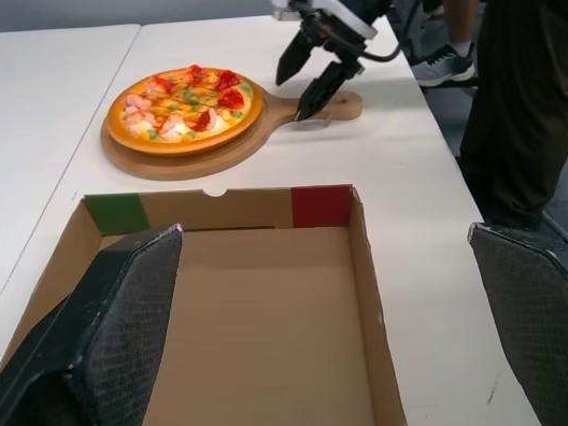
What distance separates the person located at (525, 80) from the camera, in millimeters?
855 millimeters
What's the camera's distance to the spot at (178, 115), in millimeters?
434 millimeters
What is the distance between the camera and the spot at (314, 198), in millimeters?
328 millimeters
